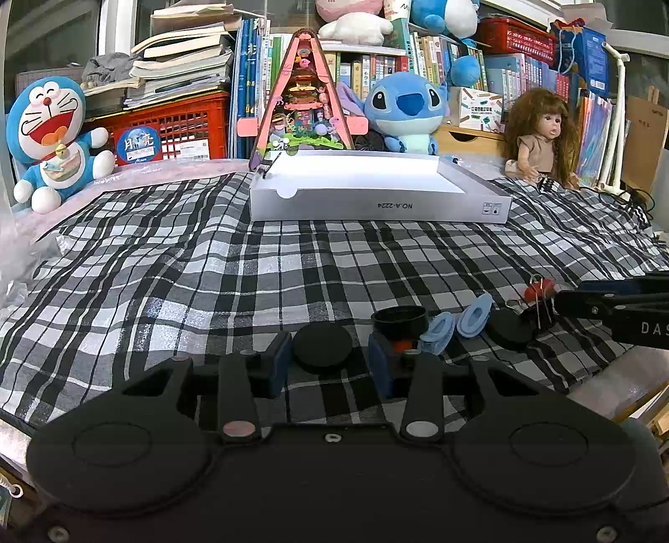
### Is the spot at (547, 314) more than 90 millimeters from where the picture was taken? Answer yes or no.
yes

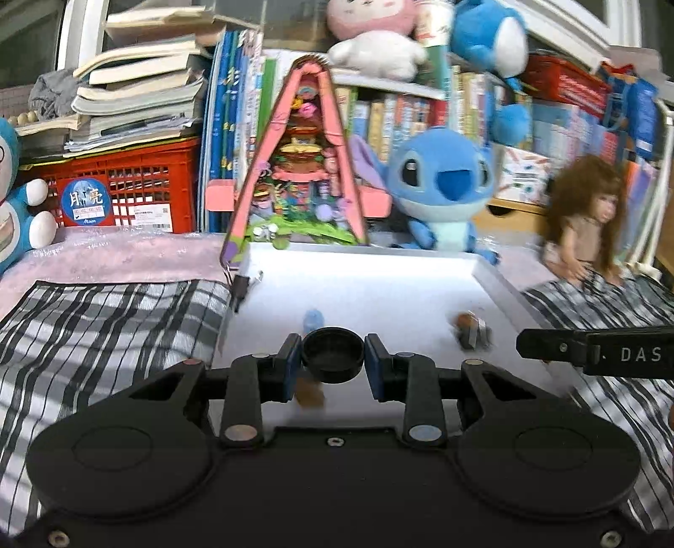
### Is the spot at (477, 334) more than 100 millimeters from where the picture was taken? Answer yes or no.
yes

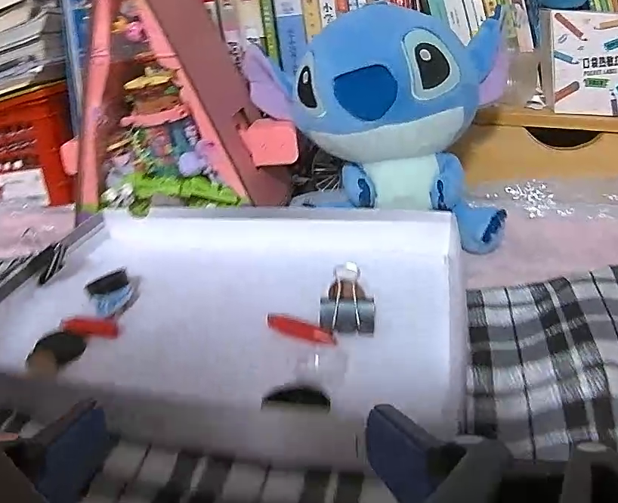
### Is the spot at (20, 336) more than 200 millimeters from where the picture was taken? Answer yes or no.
yes

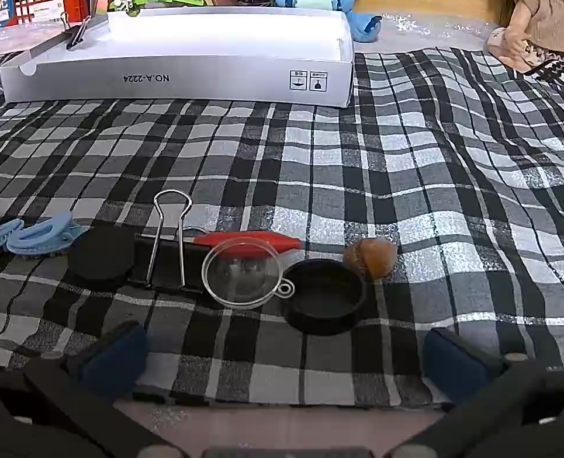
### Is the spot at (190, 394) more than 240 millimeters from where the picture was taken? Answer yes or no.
no

